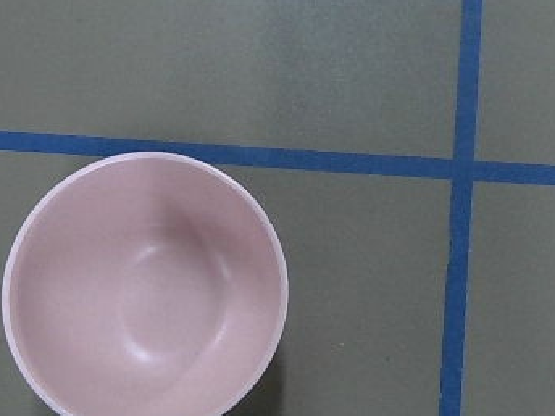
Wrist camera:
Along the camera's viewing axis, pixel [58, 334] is thirteen inches out.
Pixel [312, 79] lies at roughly fifteen inches from the camera.
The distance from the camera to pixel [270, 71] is fifteen inches.
